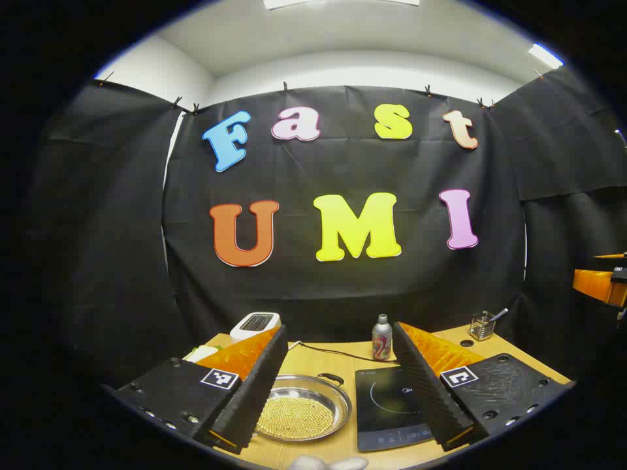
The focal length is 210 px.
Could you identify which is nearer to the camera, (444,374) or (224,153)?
(444,374)

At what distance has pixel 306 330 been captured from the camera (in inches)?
29.33

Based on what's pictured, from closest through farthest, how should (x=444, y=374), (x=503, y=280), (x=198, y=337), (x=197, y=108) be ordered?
(x=444, y=374) → (x=503, y=280) → (x=198, y=337) → (x=197, y=108)

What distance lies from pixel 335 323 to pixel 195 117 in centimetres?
141.4

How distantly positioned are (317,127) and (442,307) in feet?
3.41

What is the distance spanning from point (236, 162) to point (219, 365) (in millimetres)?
943

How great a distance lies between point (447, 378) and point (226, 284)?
873mm

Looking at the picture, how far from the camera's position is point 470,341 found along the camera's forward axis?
44.6 centimetres

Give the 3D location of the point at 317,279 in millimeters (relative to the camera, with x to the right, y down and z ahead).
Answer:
(11, 189, 763)

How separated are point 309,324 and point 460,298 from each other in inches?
25.19

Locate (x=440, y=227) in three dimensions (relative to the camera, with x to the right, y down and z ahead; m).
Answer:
(0.507, -0.037, 0.729)

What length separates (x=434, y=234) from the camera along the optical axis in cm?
73.0

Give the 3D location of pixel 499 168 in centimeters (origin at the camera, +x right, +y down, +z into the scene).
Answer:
(90.6, -39.4, 68.5)

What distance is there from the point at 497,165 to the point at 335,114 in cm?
86.1

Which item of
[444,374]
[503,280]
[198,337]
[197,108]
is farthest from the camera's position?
[197,108]

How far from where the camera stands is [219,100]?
939 millimetres

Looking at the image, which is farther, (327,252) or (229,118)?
(229,118)

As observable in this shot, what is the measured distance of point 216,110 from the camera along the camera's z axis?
2.939 feet

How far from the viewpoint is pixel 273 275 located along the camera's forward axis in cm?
78.2

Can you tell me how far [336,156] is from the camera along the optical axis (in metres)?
0.81

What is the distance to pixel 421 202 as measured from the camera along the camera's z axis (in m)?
0.75

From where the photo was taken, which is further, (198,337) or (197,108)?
(197,108)

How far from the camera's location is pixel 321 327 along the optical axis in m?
0.74
